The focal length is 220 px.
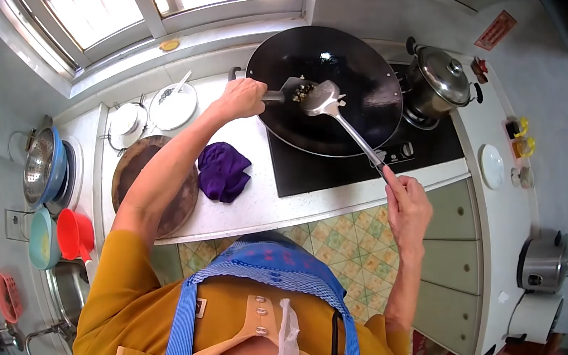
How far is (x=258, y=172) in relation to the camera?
642 millimetres

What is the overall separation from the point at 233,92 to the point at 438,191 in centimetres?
86.9

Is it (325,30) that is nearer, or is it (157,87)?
(325,30)

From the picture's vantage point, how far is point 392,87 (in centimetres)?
54.9

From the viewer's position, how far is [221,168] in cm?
61.2

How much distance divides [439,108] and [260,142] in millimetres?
664

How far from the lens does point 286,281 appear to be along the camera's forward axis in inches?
10.16

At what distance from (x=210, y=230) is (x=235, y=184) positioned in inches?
6.13

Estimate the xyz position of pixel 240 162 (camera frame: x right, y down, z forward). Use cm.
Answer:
(-12.6, -4.4, 63.4)

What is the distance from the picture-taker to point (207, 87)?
67.1cm

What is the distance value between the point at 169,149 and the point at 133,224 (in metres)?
0.12

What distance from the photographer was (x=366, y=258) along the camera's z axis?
1325 mm

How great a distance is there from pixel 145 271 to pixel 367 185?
0.62m

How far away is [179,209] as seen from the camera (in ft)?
1.89

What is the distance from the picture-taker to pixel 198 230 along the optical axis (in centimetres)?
60.2

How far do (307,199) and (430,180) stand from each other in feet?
1.55

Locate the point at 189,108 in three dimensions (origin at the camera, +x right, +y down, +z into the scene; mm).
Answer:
(-297, -216, 627)

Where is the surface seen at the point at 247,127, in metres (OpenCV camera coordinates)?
(-0.124, -0.170, 0.724)

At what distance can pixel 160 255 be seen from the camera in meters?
0.98
